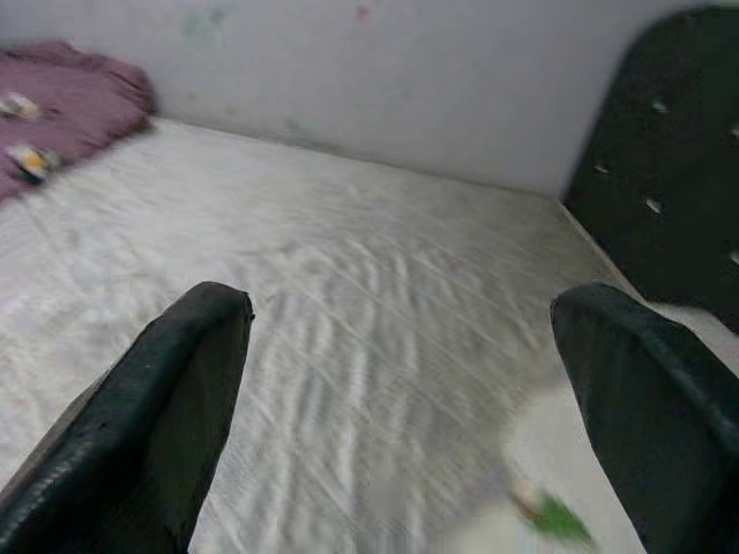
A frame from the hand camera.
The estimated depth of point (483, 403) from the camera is 594 mm.
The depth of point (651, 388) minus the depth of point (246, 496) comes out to -355 mm.
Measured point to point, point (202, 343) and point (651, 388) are 69 mm apart.
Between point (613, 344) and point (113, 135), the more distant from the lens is point (113, 135).
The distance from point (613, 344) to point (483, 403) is 545 mm.
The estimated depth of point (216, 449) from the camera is 84 mm.
